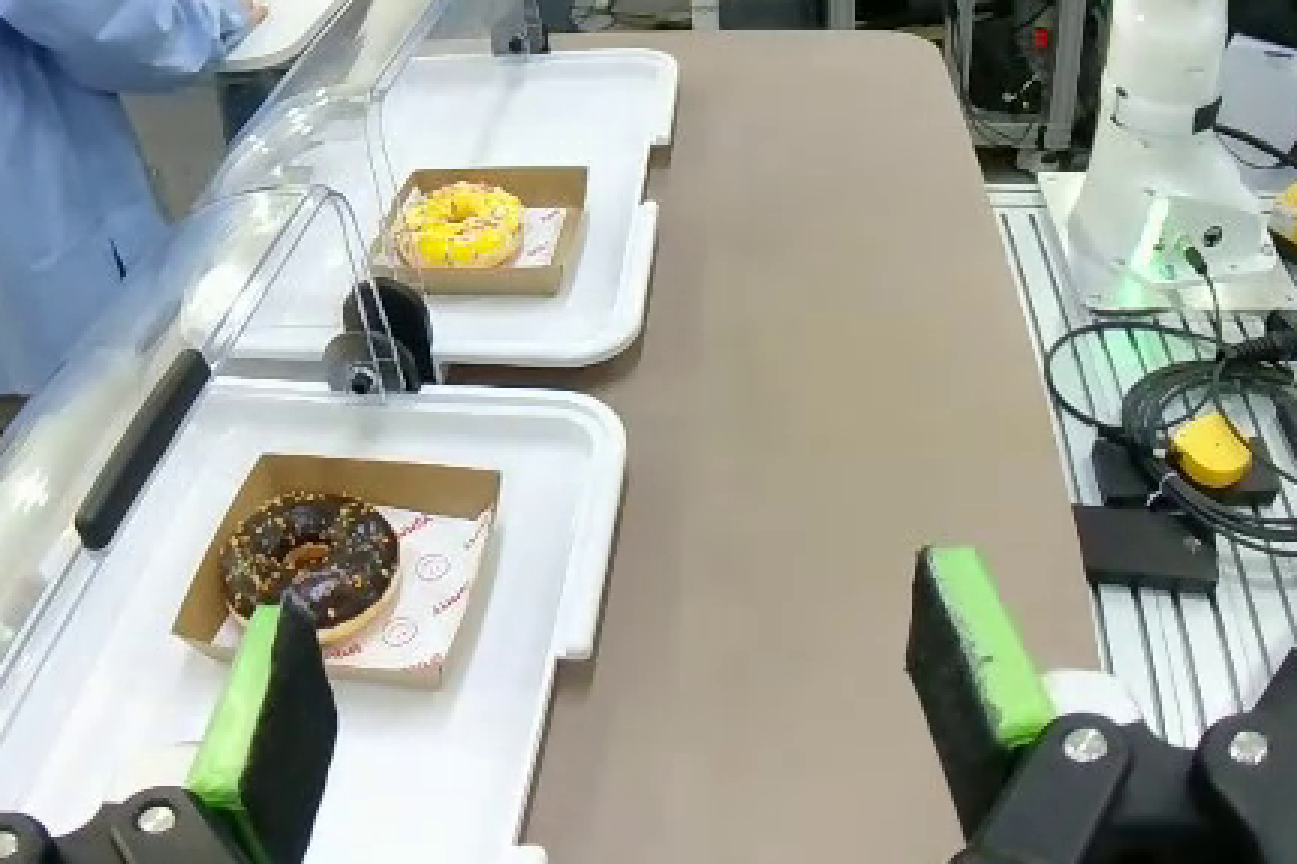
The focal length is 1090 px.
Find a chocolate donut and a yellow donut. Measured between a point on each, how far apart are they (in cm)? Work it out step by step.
Chocolate donut: pixel (320, 549), depth ≈ 54.2 cm
Yellow donut: pixel (461, 227), depth ≈ 76.7 cm
Gap across the image ≈ 18.6 cm
Depth gap = 76.7 − 54.2 = 22.5 cm
Straight-line distance = √(gap across the image² + depth gap²) = √(18.6² + 22.5²) = 29.2 cm
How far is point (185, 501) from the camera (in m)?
0.614
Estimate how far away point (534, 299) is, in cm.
73.2
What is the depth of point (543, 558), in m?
0.548
